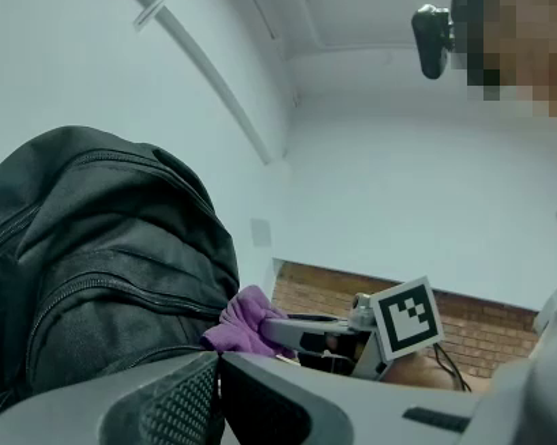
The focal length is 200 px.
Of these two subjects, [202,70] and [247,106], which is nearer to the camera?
[202,70]

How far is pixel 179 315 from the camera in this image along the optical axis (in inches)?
6.14

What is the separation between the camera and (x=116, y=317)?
8.9 centimetres

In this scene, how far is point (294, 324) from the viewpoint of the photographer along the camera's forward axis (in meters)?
0.210

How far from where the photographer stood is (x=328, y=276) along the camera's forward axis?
1.560 metres

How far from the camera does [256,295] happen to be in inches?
9.57

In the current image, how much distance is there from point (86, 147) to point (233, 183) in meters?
1.182

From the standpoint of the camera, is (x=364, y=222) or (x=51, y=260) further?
(x=364, y=222)

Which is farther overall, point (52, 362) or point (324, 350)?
point (324, 350)

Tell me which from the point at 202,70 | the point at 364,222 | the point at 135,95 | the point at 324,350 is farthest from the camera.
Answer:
the point at 364,222

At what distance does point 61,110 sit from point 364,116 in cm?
209.2

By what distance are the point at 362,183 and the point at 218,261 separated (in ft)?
5.136

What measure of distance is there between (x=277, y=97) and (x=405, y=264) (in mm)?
1565

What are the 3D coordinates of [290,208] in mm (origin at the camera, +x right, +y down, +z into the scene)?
(97, -108, 1673)

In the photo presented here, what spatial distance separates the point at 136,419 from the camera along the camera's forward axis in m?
0.033

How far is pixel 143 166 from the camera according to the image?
0.133 m

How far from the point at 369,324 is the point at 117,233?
243 mm

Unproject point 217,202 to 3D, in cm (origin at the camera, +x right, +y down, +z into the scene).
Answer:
(-33.3, -12.0, 111.3)

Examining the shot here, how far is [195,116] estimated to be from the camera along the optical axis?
0.896 meters

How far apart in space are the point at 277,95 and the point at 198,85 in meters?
0.940

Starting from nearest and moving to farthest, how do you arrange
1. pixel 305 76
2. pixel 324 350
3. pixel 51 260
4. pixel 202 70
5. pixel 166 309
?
pixel 51 260
pixel 166 309
pixel 324 350
pixel 202 70
pixel 305 76

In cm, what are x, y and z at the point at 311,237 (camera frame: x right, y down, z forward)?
(24.2, 10.7, 155.8)

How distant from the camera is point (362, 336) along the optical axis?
0.191 metres
